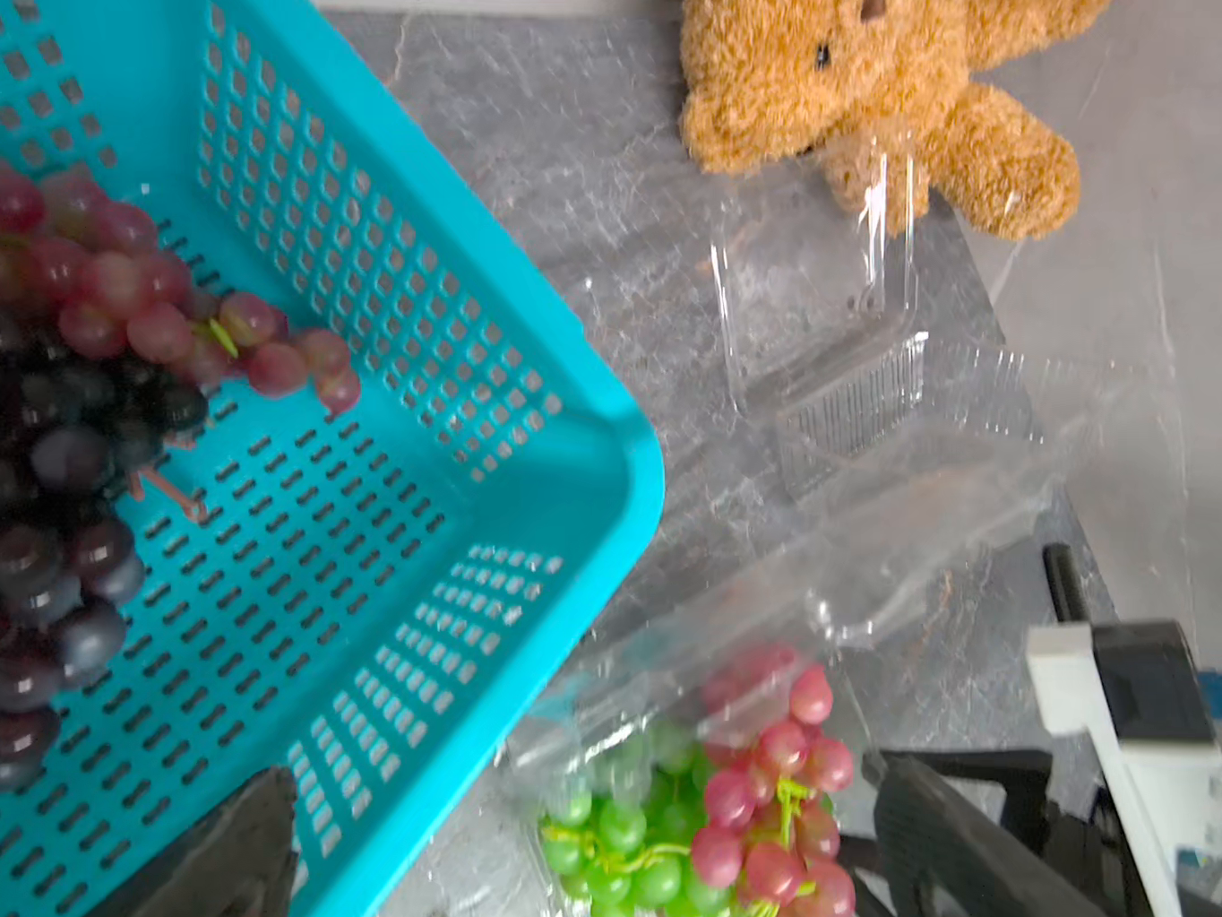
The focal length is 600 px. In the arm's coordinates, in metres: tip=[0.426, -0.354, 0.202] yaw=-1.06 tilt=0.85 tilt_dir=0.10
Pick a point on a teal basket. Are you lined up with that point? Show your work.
Teal basket: at (399, 571)
Spot straight below the gripper: (473, 748)
Error right in the picture ≈ -0.011 m
Error up in the picture ≈ 0.056 m
Picture right, in the arm's axes = (cos(yaw), sin(yaw)) = (cos(-1.06), sin(-1.06)) = (0.489, -0.872)
Picture up, in the arm's axes = (-sin(yaw), cos(yaw)) = (0.872, 0.489)
Move = error right × picture right + error up × picture up = -0.011 × (0.489, -0.872) + 0.056 × (0.872, 0.489) = (0.043, 0.037) m
New position = tip + move = (0.426, -0.354) + (0.043, 0.037) = (0.469, -0.317) m
Distance to move = √(0.043² + 0.037²) = 0.057 m
Lined up (within 0.02 m)? 0.057 ≥ 0.02, so no
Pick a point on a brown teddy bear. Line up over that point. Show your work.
Brown teddy bear: at (835, 48)
Spot straight below the gripper: (473, 748)
Error right in the picture ≈ 0.191 m
Error up in the picture ≈ 0.329 m
Picture right, in the arm's axes = (cos(yaw), sin(yaw)) = (cos(-1.06), sin(-1.06)) = (0.489, -0.872)
Picture up, in the arm's axes = (-sin(yaw), cos(yaw)) = (0.872, 0.489)
Move = error right × picture right + error up × picture up = 0.191 × (0.489, -0.872) + 0.329 × (0.872, 0.489) = (0.380, -0.006) m
New position = tip + move = (0.426, -0.354) + (0.380, -0.006) = (0.806, -0.360) m
Distance to move = √(0.380² + (-0.006)²) = 0.380 m
Already lined up (within 0.02 m)? 0.380 ≥ 0.02, so no
